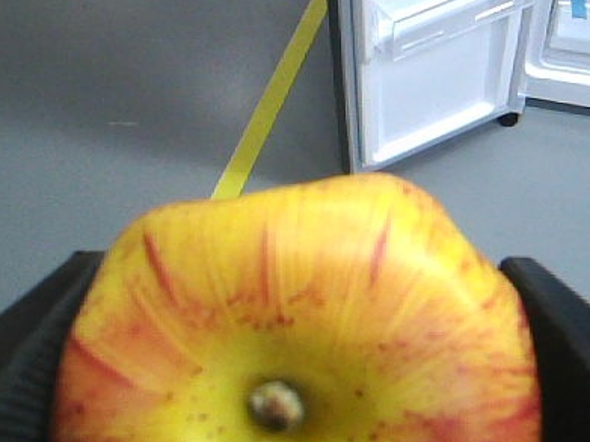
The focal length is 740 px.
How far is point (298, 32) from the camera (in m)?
1.845
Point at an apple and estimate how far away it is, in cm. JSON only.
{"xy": [304, 346], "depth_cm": 8.9}
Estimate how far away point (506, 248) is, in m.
1.375
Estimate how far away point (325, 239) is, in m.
0.090
